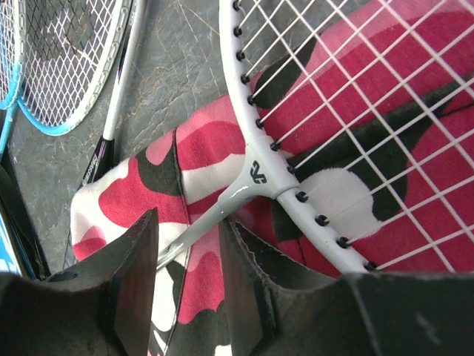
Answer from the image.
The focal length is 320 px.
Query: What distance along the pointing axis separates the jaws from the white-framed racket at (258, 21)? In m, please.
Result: 0.048 meters
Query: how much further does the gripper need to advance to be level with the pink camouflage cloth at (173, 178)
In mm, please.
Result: 14 millimeters
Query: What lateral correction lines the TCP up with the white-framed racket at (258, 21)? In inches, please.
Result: 1.1 inches right
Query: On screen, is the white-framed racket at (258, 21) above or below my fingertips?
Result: above
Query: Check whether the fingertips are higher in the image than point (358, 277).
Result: yes
